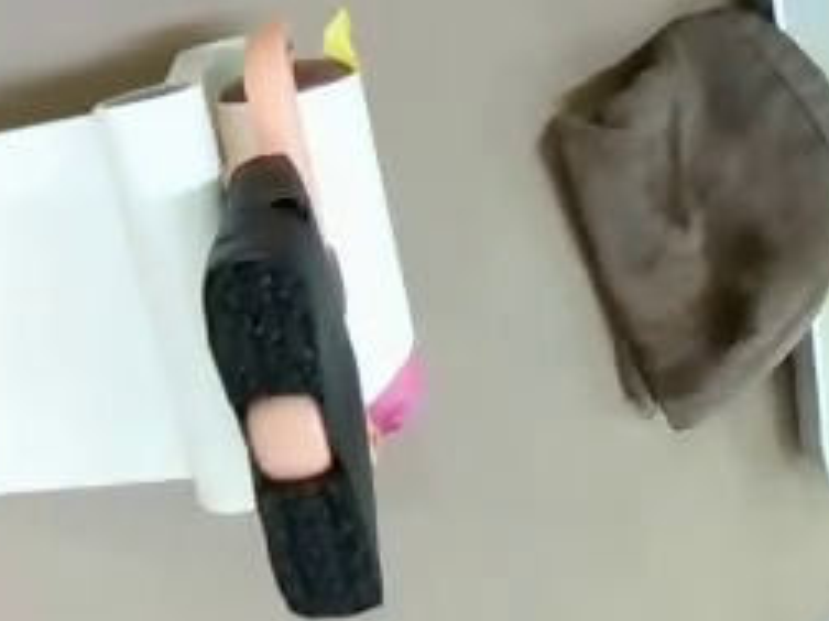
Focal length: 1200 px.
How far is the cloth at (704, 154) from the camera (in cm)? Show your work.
True size ~ 16.4 cm
Opposite edges: (661, 27), (775, 365)
Size in the image = sqrt((775 - 661)**2 + (365 - 27)**2) = 357 px
Distance = focal length * true size / size in the image = 1200 * 16.4 / 357 = 55.1 cm
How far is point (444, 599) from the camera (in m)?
0.49
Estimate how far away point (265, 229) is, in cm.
22.5
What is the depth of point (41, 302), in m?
0.30
